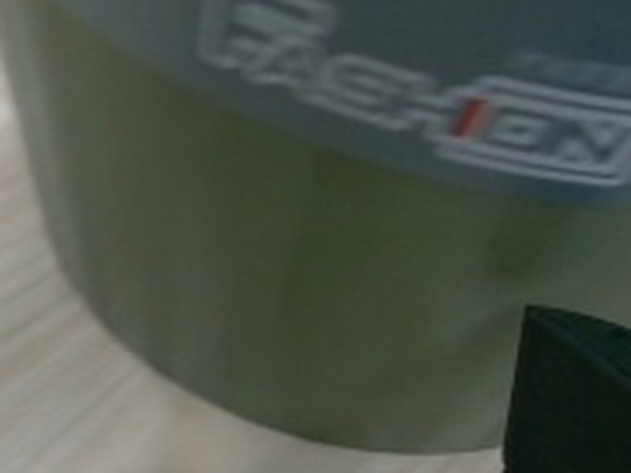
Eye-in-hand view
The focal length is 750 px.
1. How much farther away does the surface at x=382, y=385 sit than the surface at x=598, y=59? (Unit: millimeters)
49 millimeters
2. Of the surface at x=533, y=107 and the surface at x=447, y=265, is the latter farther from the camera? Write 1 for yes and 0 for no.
1
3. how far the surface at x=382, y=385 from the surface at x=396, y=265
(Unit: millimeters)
32 millimeters
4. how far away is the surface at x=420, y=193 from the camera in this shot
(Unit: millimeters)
102 millimeters
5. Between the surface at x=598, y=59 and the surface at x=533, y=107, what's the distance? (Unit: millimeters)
8 millimeters
